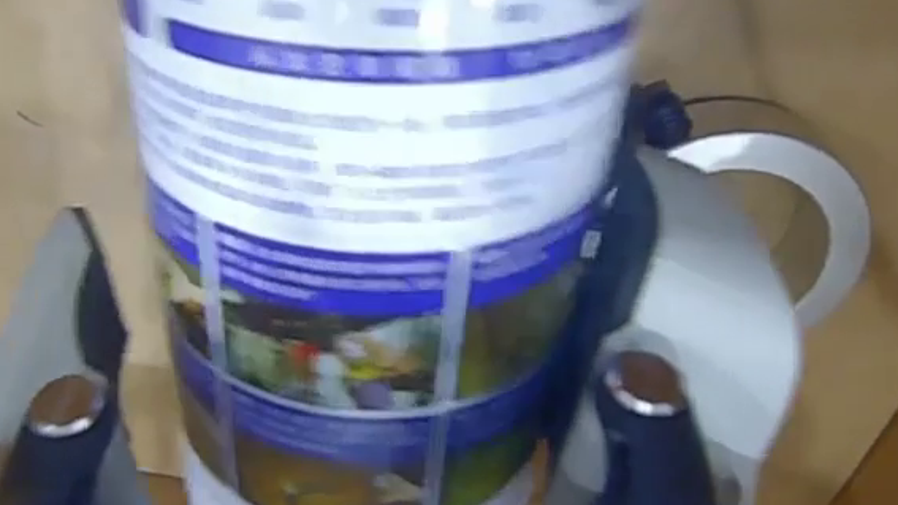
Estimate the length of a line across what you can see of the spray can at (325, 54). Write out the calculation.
Physical span ~ 5.3 cm
Opposite edges: (128, 71), (632, 28)
Span in pixels = sqrt((632 - 128)**2 + (71 - 28)**2) = 506 px
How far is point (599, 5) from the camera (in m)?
0.072
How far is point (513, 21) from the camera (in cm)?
6.8
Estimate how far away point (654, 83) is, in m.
0.130
